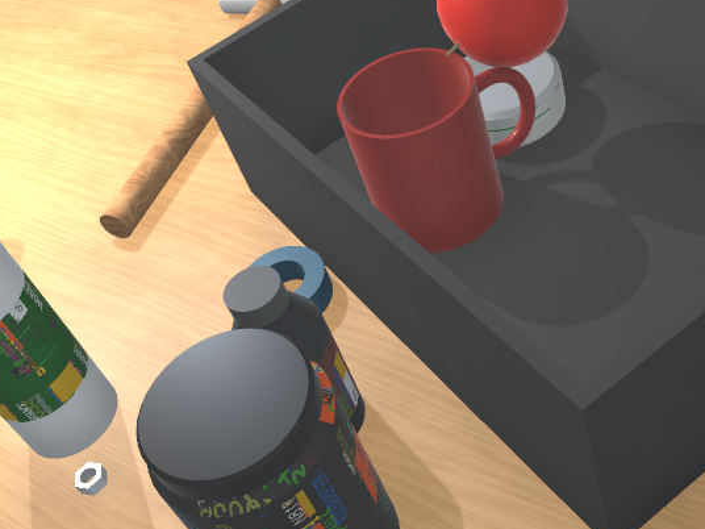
In terms of distance to the camera, which is greater: the mug near (x=437, y=159) or the jar near (x=263, y=463)?
[A] the mug
[B] the jar
A
Okay, point (x=265, y=275) versus the nut near (x=87, y=475): which one's closer to the camera?
[A] the nut near (x=87, y=475)
[B] point (x=265, y=275)
B
Of point (x=128, y=394) and point (x=224, y=369), which sits deeper in the scene?
[A] point (x=128, y=394)
[B] point (x=224, y=369)
A
In this picture, how far from the camera is point (x=626, y=330)?
[A] 55.0 cm
[B] 112.1 cm
[C] 27.0 cm
[D] 13.2 cm
A
Depth reading at point (x=63, y=429)?
[A] 39.8 cm
[B] 59.5 cm
B
